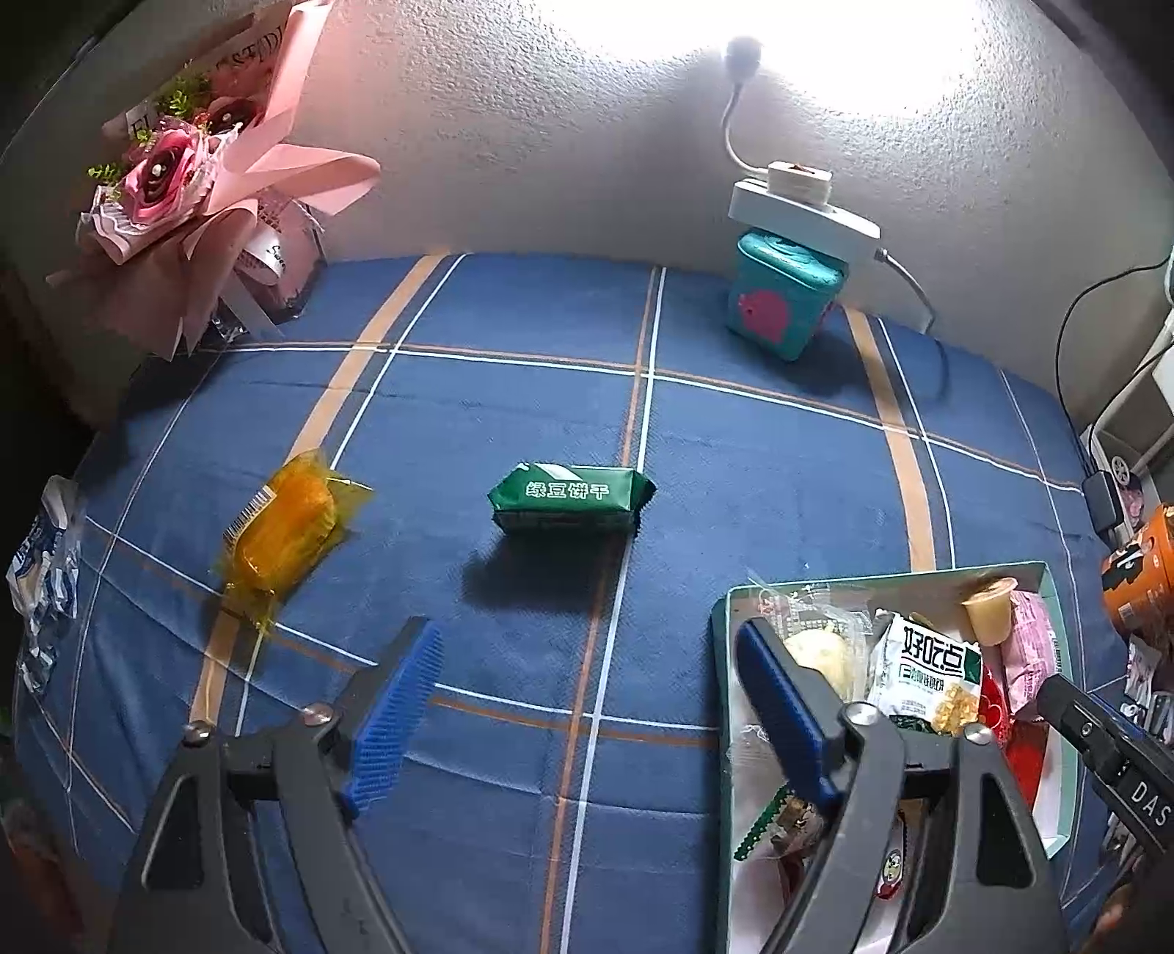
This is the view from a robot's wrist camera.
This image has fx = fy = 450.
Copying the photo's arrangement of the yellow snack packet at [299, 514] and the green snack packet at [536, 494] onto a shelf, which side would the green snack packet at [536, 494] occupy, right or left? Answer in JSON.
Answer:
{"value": "right"}
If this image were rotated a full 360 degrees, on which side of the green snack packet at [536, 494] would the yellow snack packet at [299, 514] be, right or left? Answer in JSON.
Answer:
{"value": "left"}
